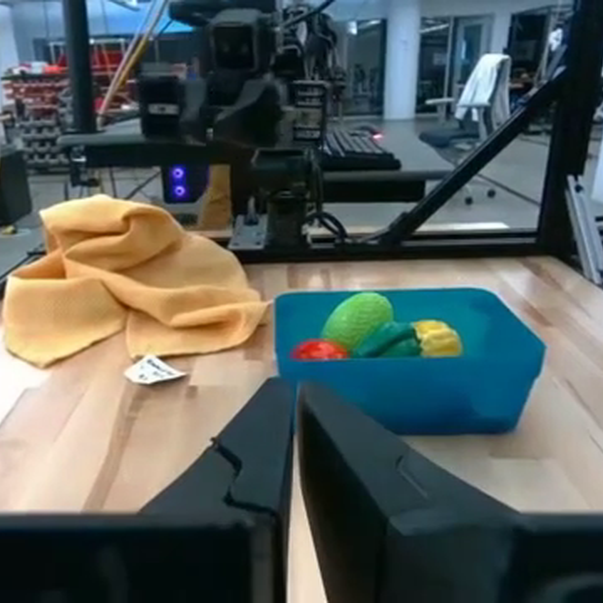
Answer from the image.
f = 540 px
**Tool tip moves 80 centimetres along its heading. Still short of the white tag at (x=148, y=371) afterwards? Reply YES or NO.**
NO

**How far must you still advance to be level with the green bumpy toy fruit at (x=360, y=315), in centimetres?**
33.1

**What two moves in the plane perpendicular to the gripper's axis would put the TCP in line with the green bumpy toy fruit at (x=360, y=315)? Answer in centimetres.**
8.7 to the right; 10.7 down

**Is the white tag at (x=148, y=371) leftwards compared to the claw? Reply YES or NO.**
YES

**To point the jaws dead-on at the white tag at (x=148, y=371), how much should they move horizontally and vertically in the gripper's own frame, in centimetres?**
10.2 to the left; 17.5 down

